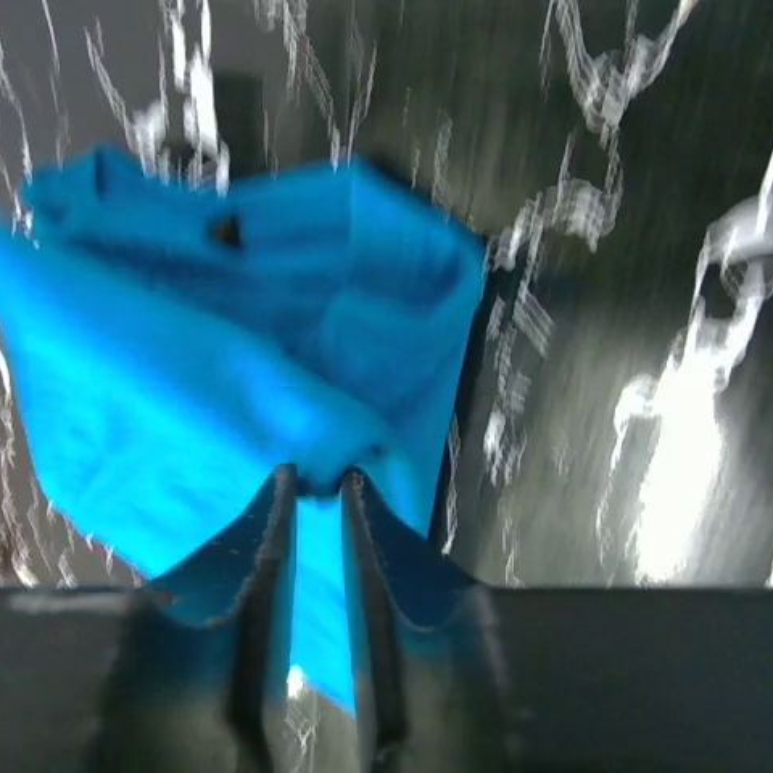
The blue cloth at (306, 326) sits 3.3 in from the gripper's fingertips.
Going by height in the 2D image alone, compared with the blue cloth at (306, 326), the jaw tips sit lower.
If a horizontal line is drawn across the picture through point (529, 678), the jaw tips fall above it.
